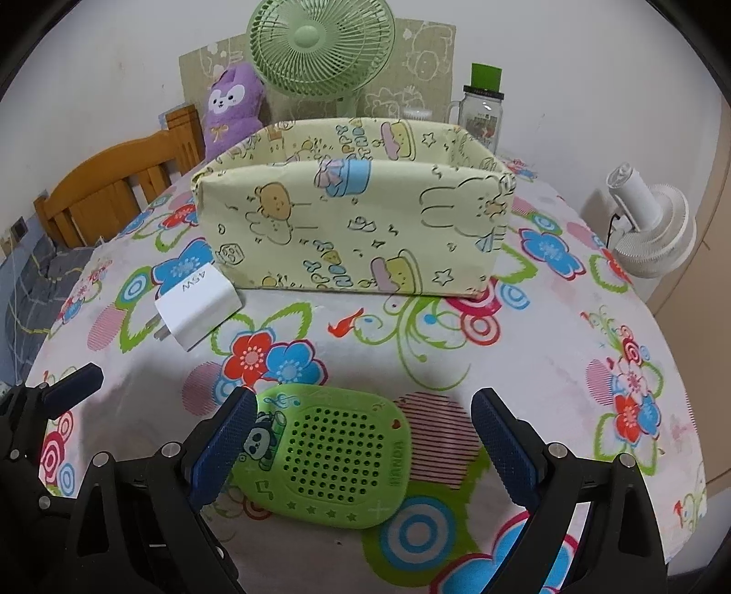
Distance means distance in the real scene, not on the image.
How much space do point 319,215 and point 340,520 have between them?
157mm

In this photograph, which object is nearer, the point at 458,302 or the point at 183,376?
the point at 183,376

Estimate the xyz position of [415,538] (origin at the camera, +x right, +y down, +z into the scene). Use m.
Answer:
(0.025, 0.107, 0.101)

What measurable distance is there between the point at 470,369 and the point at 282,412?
0.113 metres

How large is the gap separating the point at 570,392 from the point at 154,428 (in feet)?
0.898

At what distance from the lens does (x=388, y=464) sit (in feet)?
0.397

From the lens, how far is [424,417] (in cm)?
14.4

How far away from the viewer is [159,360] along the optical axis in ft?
0.550

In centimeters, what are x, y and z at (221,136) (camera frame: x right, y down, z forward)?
(-27.3, -34.0, 41.3)

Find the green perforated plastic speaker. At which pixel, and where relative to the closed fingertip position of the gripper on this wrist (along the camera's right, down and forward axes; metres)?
(329,457), offset (-0.018, 0.035, -0.004)

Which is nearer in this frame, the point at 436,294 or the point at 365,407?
the point at 365,407

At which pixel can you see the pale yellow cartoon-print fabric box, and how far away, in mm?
[357,229], 157 mm

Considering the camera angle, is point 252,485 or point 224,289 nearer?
point 252,485

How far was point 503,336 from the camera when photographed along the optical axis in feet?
0.582

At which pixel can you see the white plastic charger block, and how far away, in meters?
(199, 304), 0.170 meters

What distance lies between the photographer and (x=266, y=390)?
0.147 meters

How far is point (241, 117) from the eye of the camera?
0.403m

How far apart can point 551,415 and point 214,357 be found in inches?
8.75

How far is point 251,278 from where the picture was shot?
0.645 feet

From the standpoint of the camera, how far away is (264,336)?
0.181 metres
